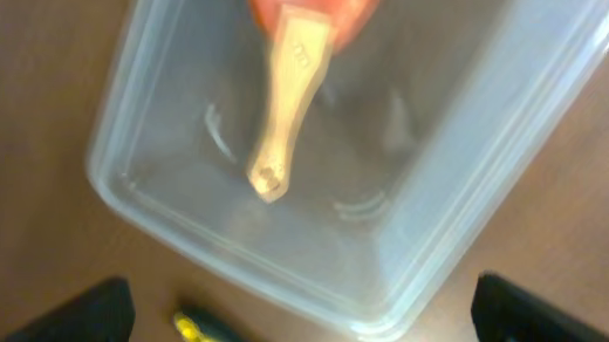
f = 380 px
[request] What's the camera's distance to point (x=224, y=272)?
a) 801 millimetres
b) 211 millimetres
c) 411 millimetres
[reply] b)
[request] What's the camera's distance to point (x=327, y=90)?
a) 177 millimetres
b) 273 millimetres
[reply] b)
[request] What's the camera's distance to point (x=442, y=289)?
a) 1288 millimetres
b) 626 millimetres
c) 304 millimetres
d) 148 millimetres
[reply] c)
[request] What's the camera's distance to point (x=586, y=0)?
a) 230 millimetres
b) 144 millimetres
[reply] a)
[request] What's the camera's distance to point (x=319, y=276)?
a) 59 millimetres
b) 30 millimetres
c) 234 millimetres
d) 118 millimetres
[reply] c)
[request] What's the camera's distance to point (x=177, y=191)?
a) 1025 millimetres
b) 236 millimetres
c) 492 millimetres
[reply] b)
